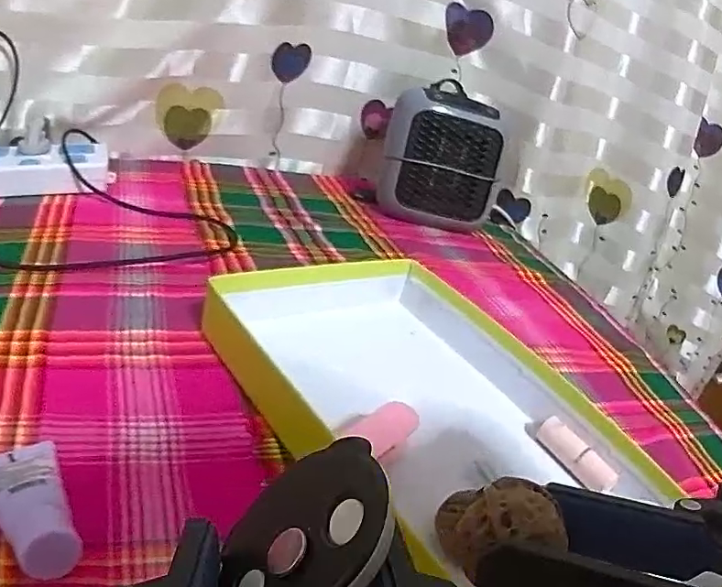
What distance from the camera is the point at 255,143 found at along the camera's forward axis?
1.899 ft

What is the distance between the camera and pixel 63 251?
1.135ft

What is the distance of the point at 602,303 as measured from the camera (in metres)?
0.777

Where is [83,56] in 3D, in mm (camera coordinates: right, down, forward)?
(-251, -238, 462)

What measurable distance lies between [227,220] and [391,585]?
0.398 metres

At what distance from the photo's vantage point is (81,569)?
0.161 meters

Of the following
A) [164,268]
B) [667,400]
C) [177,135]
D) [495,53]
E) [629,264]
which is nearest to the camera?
[164,268]

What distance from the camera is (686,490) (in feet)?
0.977

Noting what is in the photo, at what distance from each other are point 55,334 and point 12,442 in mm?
81

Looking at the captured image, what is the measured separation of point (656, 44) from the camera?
601 mm

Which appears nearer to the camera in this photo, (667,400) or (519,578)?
(519,578)

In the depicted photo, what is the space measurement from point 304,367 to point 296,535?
0.643ft

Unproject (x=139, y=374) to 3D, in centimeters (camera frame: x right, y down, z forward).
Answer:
(-10.8, 3.8, 26.0)

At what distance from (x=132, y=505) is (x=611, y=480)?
9.01 inches

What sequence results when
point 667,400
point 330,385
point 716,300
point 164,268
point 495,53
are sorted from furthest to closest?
1. point 716,300
2. point 495,53
3. point 667,400
4. point 164,268
5. point 330,385

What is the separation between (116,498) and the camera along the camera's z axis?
0.631 feet

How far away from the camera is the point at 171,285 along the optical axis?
33.9 centimetres

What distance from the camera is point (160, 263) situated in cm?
36.1

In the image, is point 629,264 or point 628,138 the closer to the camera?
point 628,138

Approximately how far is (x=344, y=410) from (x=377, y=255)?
0.684ft

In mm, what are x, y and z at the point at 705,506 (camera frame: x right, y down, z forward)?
(99, 54, 130)

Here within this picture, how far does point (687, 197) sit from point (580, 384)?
0.621 metres

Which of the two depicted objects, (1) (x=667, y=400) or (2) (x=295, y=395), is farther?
(1) (x=667, y=400)
